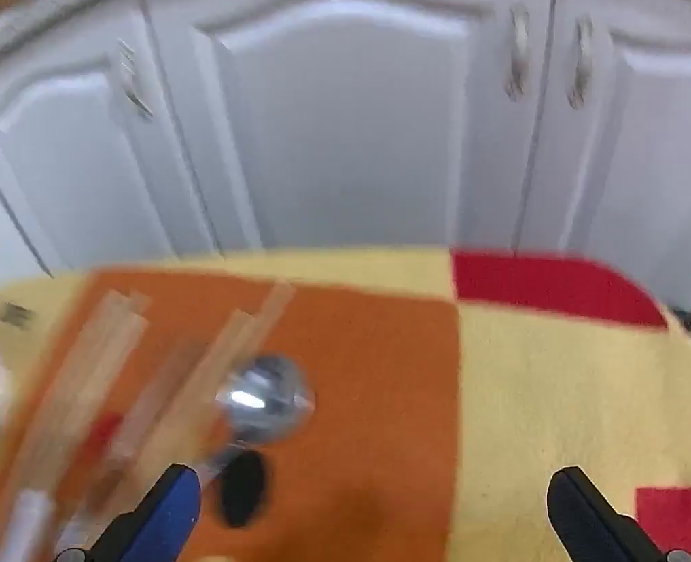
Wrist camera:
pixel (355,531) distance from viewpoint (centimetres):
14.1
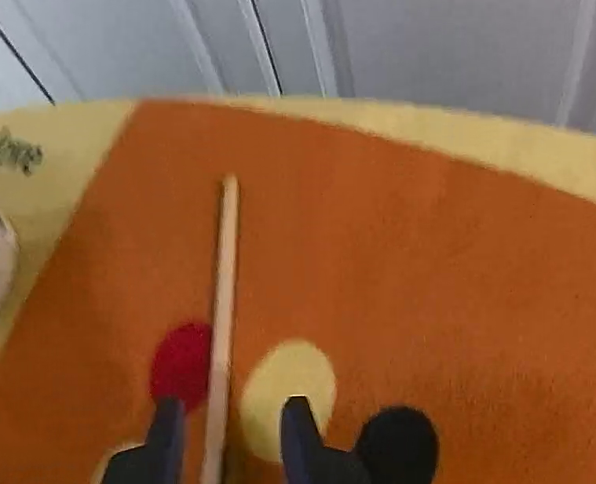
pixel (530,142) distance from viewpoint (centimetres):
19.3
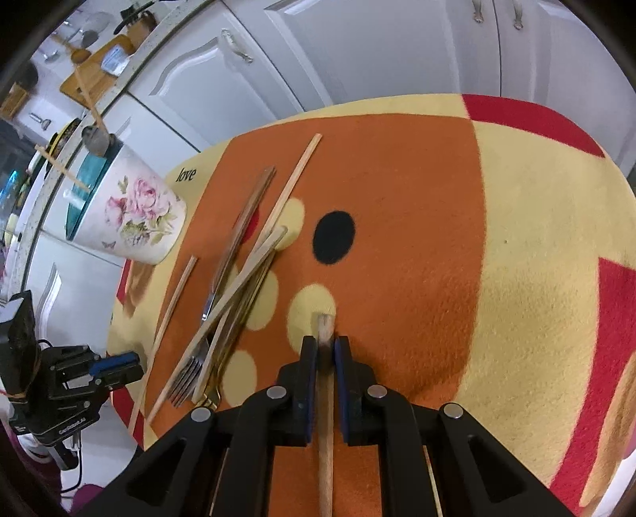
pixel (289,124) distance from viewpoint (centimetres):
21.3
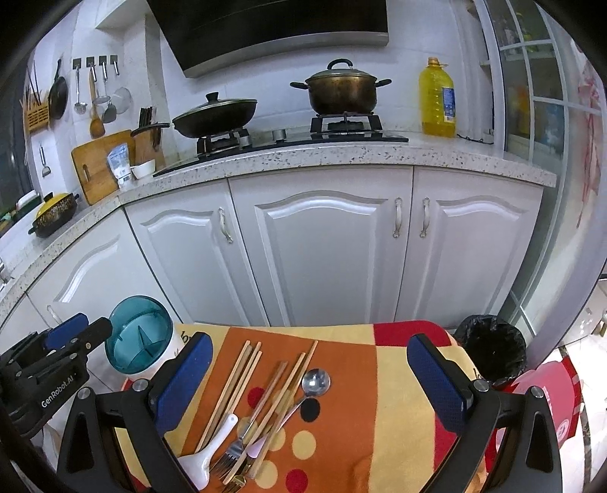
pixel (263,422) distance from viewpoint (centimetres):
26.5
